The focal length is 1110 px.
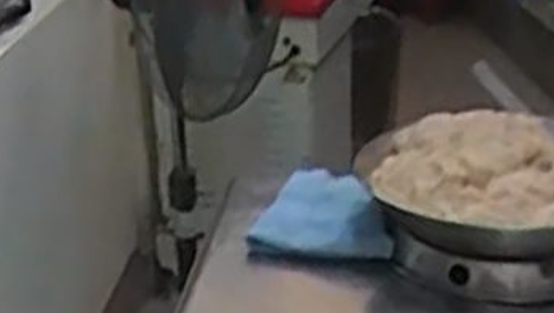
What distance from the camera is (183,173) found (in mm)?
2057

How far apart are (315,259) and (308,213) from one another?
0.086m

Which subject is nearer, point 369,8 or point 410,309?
point 410,309

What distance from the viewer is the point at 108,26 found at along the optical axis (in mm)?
2501

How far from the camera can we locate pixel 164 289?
8.926 feet

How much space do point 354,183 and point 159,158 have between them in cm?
140.2

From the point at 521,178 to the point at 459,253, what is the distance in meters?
0.094

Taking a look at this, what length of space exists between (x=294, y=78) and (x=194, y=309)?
1376 millimetres

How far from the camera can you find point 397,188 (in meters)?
1.048

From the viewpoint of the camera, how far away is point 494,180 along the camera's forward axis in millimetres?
1045

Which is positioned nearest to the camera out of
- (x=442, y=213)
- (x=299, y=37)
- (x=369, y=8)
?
(x=442, y=213)

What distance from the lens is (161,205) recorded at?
8.735ft

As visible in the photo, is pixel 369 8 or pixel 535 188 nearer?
pixel 535 188

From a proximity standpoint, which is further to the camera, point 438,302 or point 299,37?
point 299,37

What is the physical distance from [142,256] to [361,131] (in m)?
0.618

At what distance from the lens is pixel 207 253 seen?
1.190 m

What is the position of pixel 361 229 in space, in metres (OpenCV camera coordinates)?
(0.085, 0.074, 1.117)

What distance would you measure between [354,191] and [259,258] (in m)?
0.123

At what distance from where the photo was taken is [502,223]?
39.17 inches

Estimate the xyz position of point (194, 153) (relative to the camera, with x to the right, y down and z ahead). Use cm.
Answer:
(-17.1, -0.6, 232.5)

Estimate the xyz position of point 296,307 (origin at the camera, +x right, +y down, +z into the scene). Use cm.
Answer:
(1.9, 14.6, 107.4)

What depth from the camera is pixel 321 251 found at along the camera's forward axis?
1109 millimetres

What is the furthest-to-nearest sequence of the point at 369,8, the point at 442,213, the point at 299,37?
the point at 369,8, the point at 299,37, the point at 442,213
